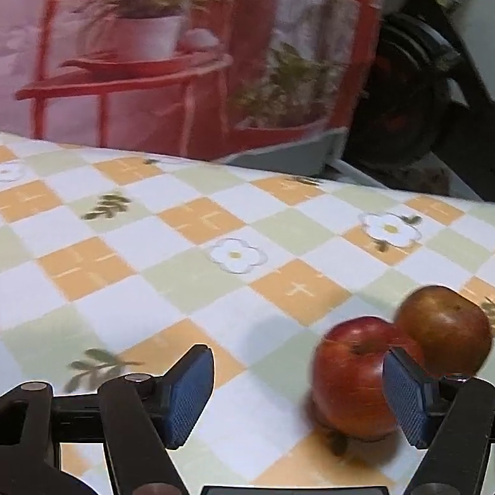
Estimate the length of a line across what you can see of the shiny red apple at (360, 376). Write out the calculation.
Actual size: about 6.3 cm
Edges: (338, 430), (384, 319)
Size in the image = sqrt((384 - 338)^2 + (430 - 319)^2) = 120 px
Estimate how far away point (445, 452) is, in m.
0.072
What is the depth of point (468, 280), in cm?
39.5
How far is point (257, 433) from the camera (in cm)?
24.2
